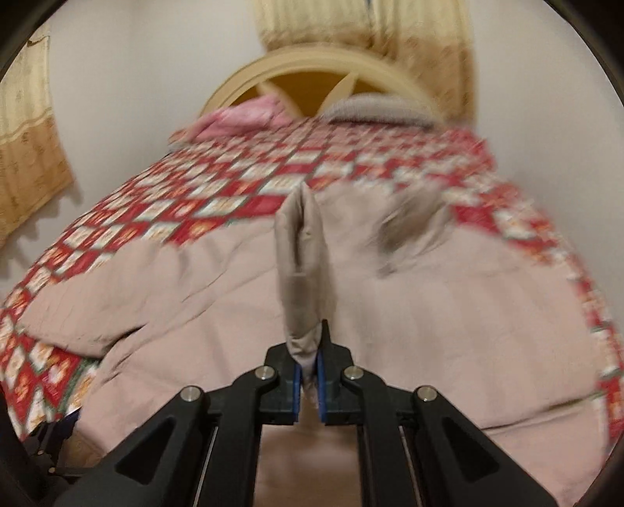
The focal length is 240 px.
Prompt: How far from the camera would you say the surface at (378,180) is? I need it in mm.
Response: 444

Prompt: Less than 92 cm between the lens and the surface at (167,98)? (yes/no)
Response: no

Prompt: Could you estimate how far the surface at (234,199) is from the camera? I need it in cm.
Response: 41.4

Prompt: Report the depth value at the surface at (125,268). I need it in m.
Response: 0.213

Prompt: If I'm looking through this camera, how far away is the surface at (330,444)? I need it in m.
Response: 0.106

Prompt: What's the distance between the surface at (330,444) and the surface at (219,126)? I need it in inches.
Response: 51.8

